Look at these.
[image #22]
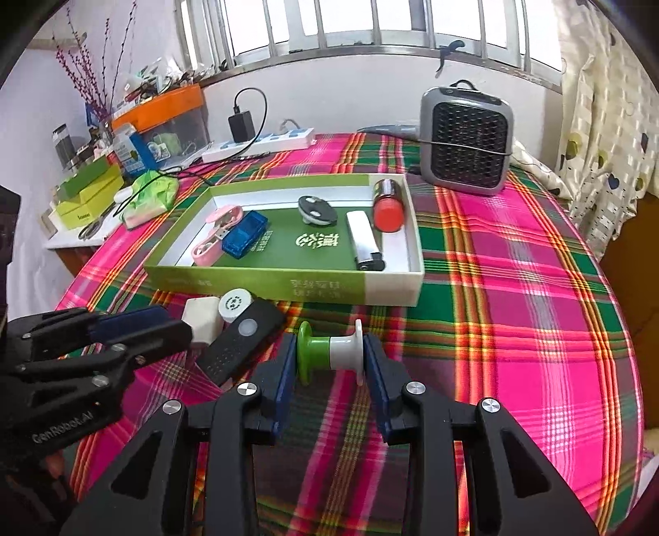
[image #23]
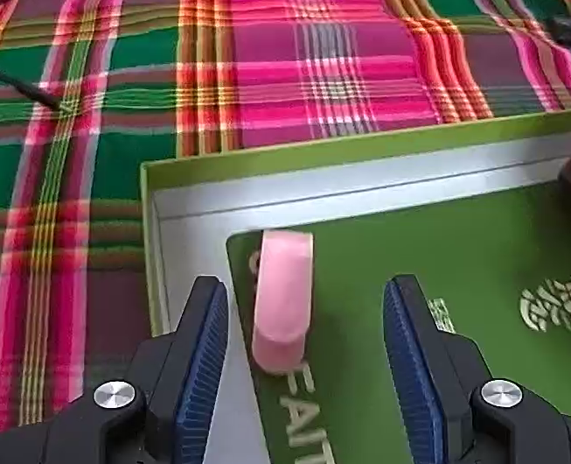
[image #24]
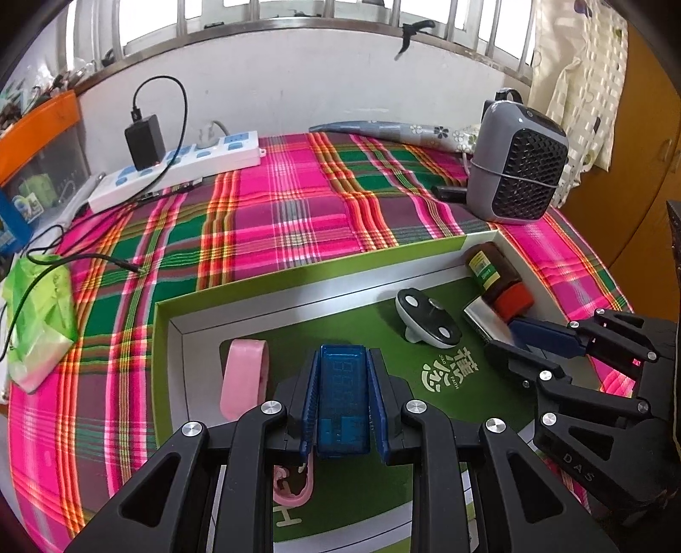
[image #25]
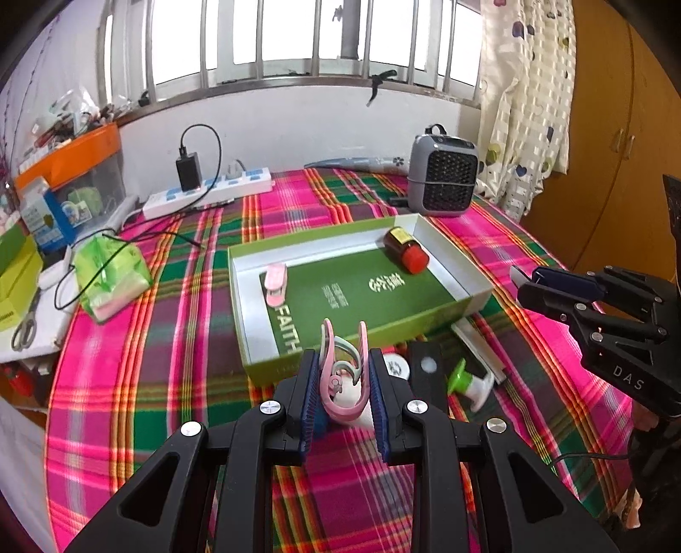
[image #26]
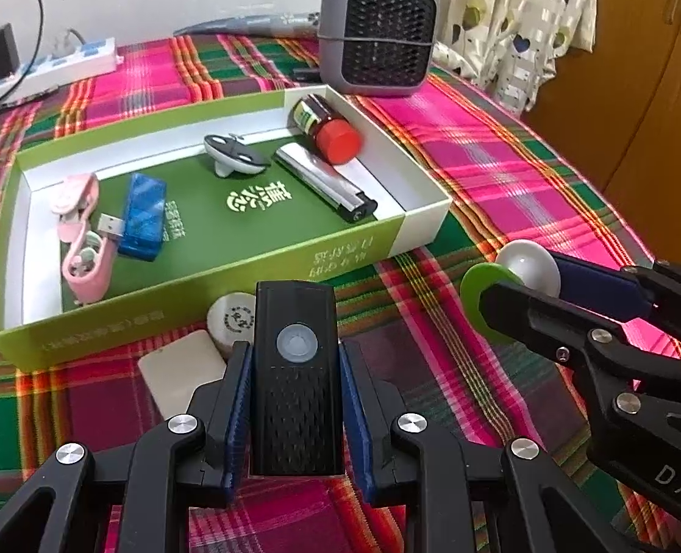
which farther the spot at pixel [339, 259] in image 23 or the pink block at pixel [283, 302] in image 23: the spot at pixel [339, 259] in image 23
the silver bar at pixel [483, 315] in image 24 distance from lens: 0.155 metres
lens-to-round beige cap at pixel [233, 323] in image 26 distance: 0.149 metres
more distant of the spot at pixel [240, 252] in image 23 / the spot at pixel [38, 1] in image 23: the spot at pixel [38, 1] in image 23
